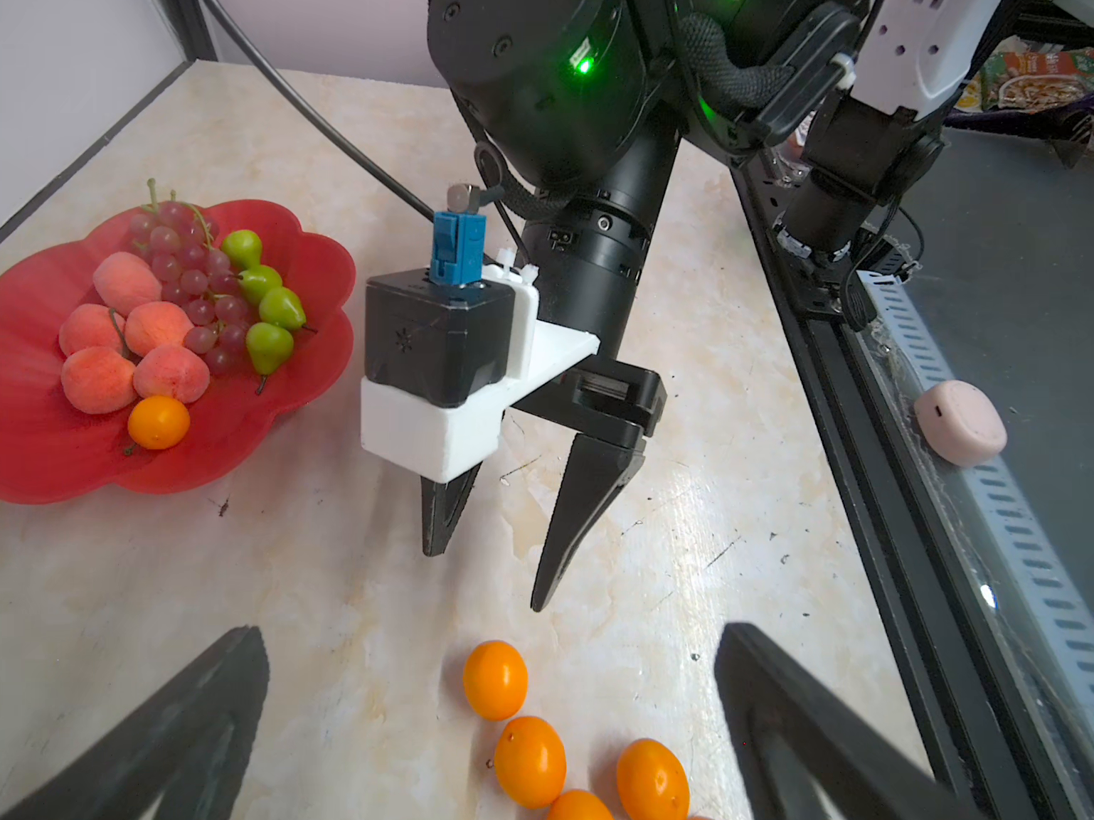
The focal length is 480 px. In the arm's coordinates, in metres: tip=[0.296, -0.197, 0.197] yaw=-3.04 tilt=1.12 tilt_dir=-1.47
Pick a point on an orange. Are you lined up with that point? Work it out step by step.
Orange: at (530, 754)
Going straight down, the gripper lands at: (480, 726)
Offset right in the picture ≈ 0.022 m
Offset up in the picture ≈ -0.011 m
Picture right, in the arm's axes = (cos(yaw), sin(yaw)) = (cos(-3.04), sin(-3.04)) = (-0.995, -0.101)
Picture up, in the arm's axes = (-sin(yaw), cos(yaw)) = (0.101, -0.995)
Move = offset right × picture right + offset up × picture up = 0.022 × (-0.995, -0.101) + (-0.011) × (0.101, -0.995) = (-0.023, 0.009) m
Goal = tip + move = (0.296, -0.197) + (-0.023, 0.009) = (0.273, -0.188) m
Distance to move = √((-0.023)² + 0.009²) = 0.025 m
Lined up (within 0.02 m)? 0.025 ≥ 0.02, so no
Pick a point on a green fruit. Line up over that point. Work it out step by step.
Green fruit: at (278, 309)
Going straight down, the gripper lands at: (480, 726)
Offset right in the picture ≈ -0.151 m
Offset up in the picture ≈ 0.243 m
Picture right, in the arm's axes = (cos(yaw), sin(yaw)) = (cos(-3.04), sin(-3.04)) = (-0.995, -0.101)
Picture up, in the arm's axes = (-sin(yaw), cos(yaw)) = (0.101, -0.995)
Move = offset right × picture right + offset up × picture up = -0.151 × (-0.995, -0.101) + 0.243 × (0.101, -0.995) = (0.175, -0.227) m
Goal = tip + move = (0.296, -0.197) + (0.175, -0.227) = (0.471, -0.424) m
Distance to move = √(0.175² + (-0.227)²) = 0.287 m
Lined up before moving (within 0.02 m)? 0.287 ≥ 0.02, so no
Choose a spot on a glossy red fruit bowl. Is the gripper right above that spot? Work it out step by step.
Glossy red fruit bowl: at (46, 451)
Going straight down, the gripper lands at: (480, 726)
Offset right in the picture ≈ -0.259 m
Offset up in the picture ≈ 0.127 m
Picture right, in the arm's axes = (cos(yaw), sin(yaw)) = (cos(-3.04), sin(-3.04)) = (-0.995, -0.101)
Picture up, in the arm's axes = (-sin(yaw), cos(yaw)) = (0.101, -0.995)
Move = offset right × picture right + offset up × picture up = -0.259 × (-0.995, -0.101) + 0.127 × (0.101, -0.995) = (0.271, -0.100) m
Goal = tip + move = (0.296, -0.197) + (0.271, -0.100) = (0.567, -0.297) m
Distance to move = √(0.271² + (-0.100)²) = 0.289 m
Lined up (within 0.02 m)? 0.289 ≥ 0.02, so no
